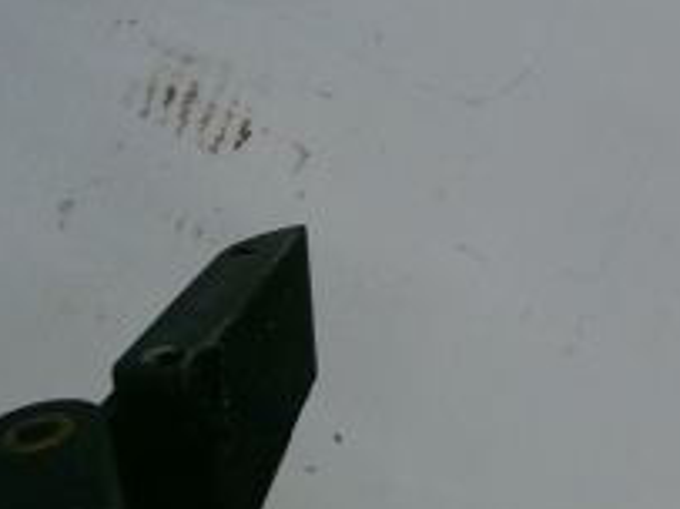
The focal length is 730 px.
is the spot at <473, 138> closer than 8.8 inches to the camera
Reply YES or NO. NO
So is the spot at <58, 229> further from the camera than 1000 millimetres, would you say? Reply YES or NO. NO
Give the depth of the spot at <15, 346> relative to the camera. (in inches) 16.6
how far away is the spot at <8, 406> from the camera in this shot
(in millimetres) 422
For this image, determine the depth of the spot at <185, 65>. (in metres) 0.392
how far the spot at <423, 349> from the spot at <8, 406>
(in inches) 8.9
